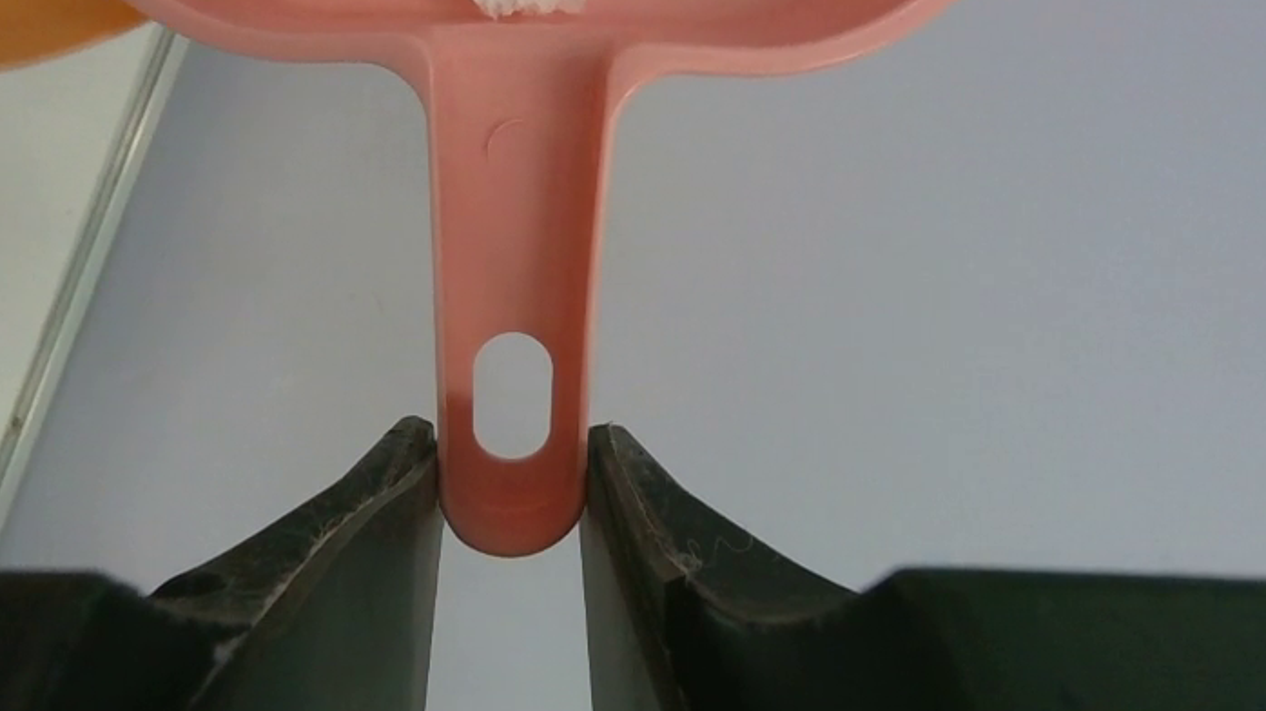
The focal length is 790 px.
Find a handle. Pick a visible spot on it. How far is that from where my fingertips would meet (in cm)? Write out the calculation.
Where the fingertips would meet: at (507, 413), depth ≈ 14.9 cm
Handle: at (516, 98), depth ≈ 11.8 cm
Ahead = object depth − fingertip depth = 11.8 − 14.9 = -3.1 cm
Right of the fingertips ≈ 0.2 cm
Down from the fingertips ≈ -5.1 cm
Total distance = √(ahead² + right² + down²) = √((-3.1)² + 0.2² + (-5.1)²) = 6.0 cm
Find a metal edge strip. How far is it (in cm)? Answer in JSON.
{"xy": [164, 58], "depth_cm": 42.8}
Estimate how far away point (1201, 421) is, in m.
0.276
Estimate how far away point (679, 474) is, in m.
0.337
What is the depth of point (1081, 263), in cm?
29.3
